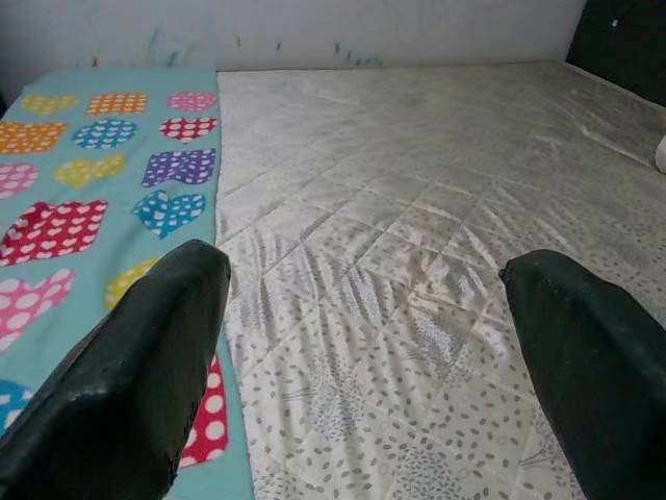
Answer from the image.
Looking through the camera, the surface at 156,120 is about 0.986 m away.
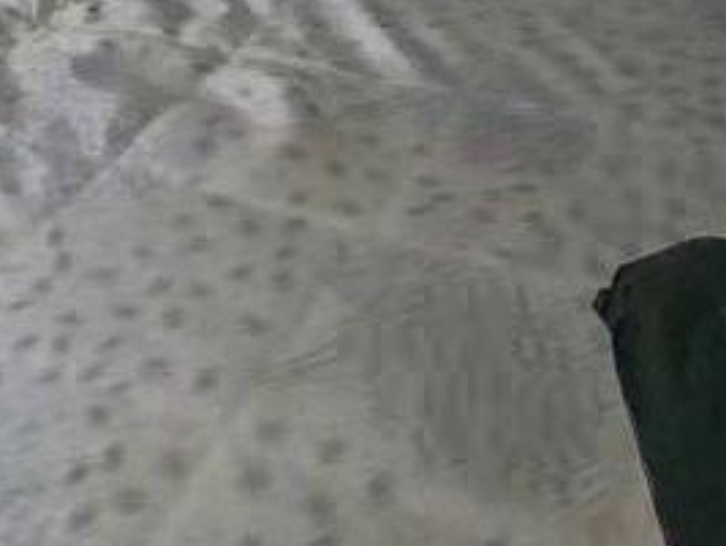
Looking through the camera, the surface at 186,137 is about 0.415 m away.
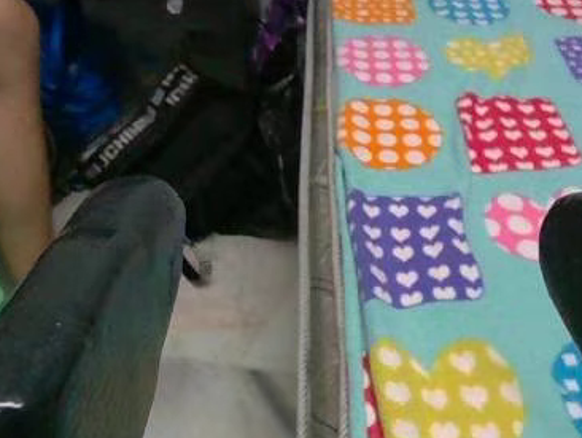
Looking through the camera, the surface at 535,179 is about 0.663 m away.
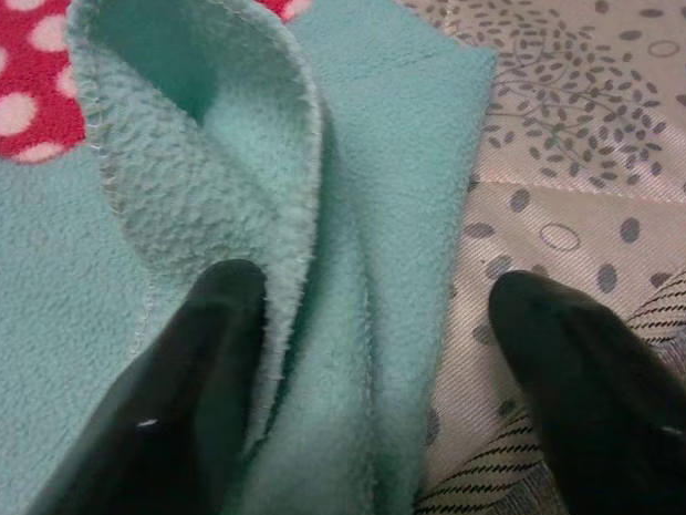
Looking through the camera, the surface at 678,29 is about 0.152 m away.
